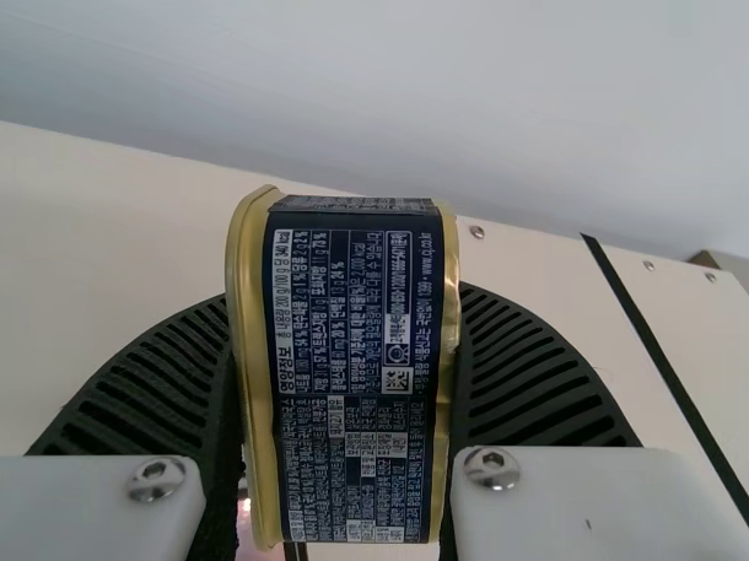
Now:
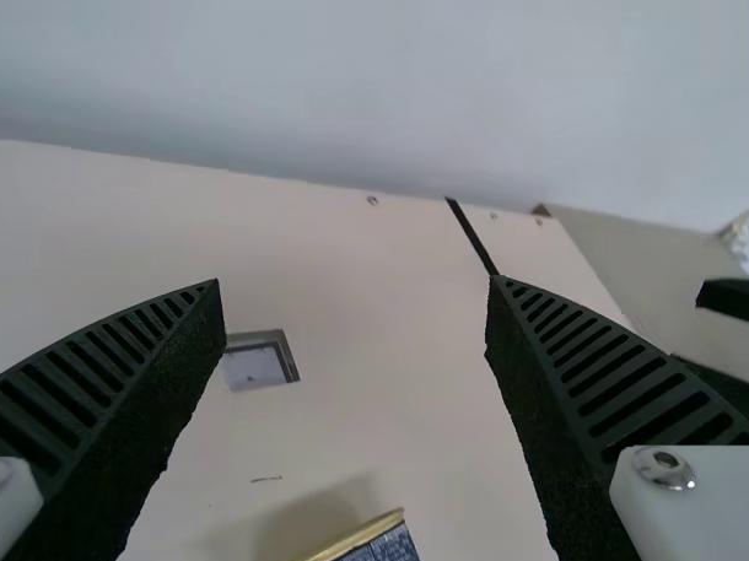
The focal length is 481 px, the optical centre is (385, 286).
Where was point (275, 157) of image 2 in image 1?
[333, 156]
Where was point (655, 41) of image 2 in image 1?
out of view
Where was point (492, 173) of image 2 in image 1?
[652, 203]
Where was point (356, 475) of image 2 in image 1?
out of view
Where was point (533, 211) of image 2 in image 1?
[692, 259]
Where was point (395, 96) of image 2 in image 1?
[531, 67]
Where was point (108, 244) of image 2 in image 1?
out of view
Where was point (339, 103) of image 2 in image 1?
[440, 72]
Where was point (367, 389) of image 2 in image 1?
out of view
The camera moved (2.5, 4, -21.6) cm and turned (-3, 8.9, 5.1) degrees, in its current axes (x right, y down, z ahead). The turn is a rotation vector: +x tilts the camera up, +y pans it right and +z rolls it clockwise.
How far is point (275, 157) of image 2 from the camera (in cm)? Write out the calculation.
Match in image 1: (333, 156)
Lens distortion: small
With the camera's turn undone = (333, 156) rotated by (3, -8.9, -5.1) degrees = (241, 133)
Shift in x = 241 - 275 = -34 px
Pixels from centre = 241 - 385 = -144 px
Depth = (focal length × move right - pixels from centre × move ahead) / shift = (481 × 2.5 - (-144) × (-21.6)) / (-34) = (1202.5 - 3110.4) / (-34) = -1907.9 / (-34) = 56.1 cm
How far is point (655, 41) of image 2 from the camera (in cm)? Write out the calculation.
Match in image 1: out of view, so can't triangulate
Depth by eye ≈ 64.6 cm
